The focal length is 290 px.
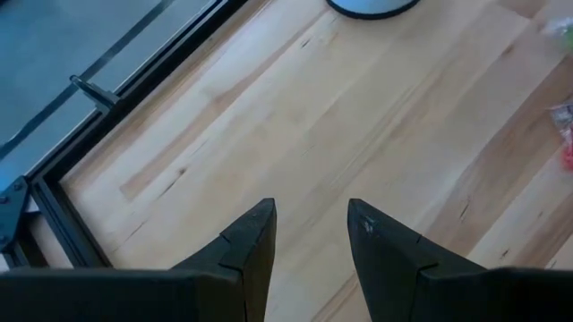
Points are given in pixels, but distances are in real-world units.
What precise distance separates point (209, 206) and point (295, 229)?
0.092m

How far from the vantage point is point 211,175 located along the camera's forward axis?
30.4cm

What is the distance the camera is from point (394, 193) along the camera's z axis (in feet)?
0.861

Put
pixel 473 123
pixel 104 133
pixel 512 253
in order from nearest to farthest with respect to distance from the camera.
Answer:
1. pixel 512 253
2. pixel 473 123
3. pixel 104 133

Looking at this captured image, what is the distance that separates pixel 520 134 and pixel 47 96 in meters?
2.089

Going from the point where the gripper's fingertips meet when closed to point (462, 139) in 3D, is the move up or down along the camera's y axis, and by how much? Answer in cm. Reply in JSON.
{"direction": "up", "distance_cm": 4.1}

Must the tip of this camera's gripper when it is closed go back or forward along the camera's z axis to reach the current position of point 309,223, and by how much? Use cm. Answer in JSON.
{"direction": "forward", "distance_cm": 15.9}

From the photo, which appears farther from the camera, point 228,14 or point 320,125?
point 228,14

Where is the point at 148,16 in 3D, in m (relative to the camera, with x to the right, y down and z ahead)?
(-0.803, -0.841, 1.644)

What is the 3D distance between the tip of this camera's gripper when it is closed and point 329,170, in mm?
174

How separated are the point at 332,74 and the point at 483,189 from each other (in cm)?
18.1

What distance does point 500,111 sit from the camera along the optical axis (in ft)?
0.873

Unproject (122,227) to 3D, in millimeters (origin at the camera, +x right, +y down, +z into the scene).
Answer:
(-177, 68, 306)

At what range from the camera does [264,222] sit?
8.3 cm

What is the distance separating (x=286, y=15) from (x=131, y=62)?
152.3cm

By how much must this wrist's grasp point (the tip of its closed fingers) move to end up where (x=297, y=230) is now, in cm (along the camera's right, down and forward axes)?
(-0.2, 4.3, 16.0)

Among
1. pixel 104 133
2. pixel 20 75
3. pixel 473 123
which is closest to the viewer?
pixel 473 123

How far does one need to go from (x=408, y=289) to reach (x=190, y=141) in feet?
0.970

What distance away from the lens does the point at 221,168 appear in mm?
304

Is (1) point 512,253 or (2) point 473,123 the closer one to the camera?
(1) point 512,253

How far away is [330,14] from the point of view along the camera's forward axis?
0.337 metres

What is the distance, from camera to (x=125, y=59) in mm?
1570

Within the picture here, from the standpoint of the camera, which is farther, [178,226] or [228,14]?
[228,14]

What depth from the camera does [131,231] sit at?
302mm

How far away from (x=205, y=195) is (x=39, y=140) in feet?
5.673

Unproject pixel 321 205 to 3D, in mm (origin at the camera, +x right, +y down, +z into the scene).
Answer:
(31, 39, 272)

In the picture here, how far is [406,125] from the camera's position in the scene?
279mm
